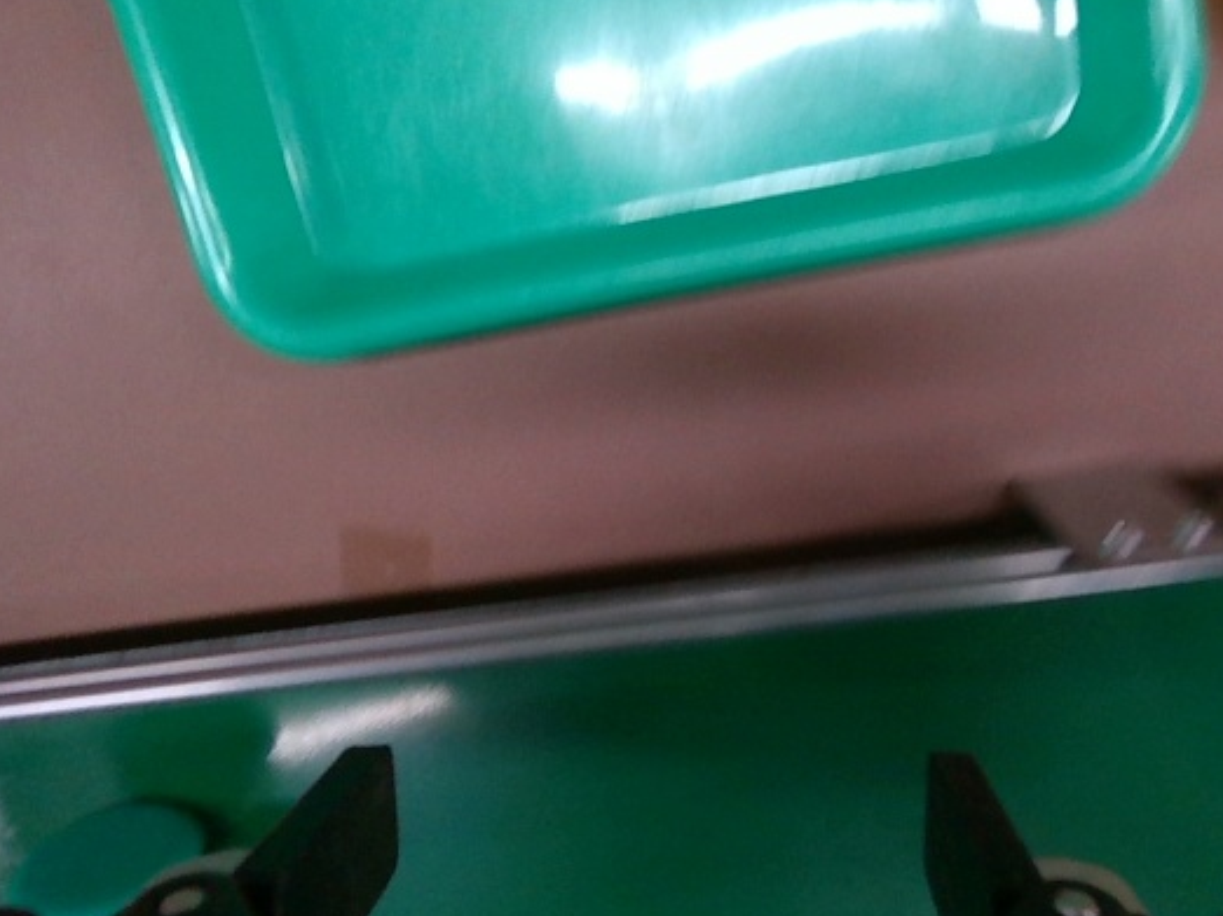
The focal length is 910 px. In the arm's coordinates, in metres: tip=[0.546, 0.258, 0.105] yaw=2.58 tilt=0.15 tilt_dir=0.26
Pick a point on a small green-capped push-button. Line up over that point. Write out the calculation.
Small green-capped push-button: pixel (97, 863)
Spot straight below the gripper: (698, 672)
Offset right in the image ≈ -0.158 m
Offset up in the image ≈ -0.059 m
Image right, in the arm's axes = (cos(yaw), sin(yaw)) = (cos(2.58), sin(2.58)) = (-0.846, 0.533)
Image up, in the arm's axes = (-sin(yaw), cos(yaw)) = (-0.533, -0.846)
Move = offset right × image right + offset up × image up = -0.158 × (-0.846, 0.533) + (-0.059) × (-0.533, -0.846) = (0.165, -0.034) m
New position = tip + move = (0.546, 0.258) + (0.165, -0.034) = (0.711, 0.224) m
Length of the move = √(0.165² + (-0.034)²) = 0.168 m
Lined up already (within 0.02 m)? 0.168 ≥ 0.02, so no
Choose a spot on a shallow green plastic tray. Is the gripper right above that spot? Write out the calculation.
Shallow green plastic tray: pixel (455, 108)
Spot straight below the gripper: (698, 672)
Offset right in the image ≈ -0.072 m
Offset up in the image ≈ 0.131 m
Image right, in the arm's axes = (cos(yaw), sin(yaw)) = (cos(2.58), sin(2.58)) = (-0.846, 0.533)
Image up, in the arm's axes = (-sin(yaw), cos(yaw)) = (-0.533, -0.846)
Move = offset right × image right + offset up × image up = -0.072 × (-0.846, 0.533) + 0.131 × (-0.533, -0.846) = (-0.009, -0.149) m
New position = tip + move = (0.546, 0.258) + (-0.009, -0.149) = (0.537, 0.109) m
Length of the move = √((-0.009)² + (-0.149)²) = 0.149 m
Lined up (within 0.02 m)? 0.149 ≥ 0.02, so no
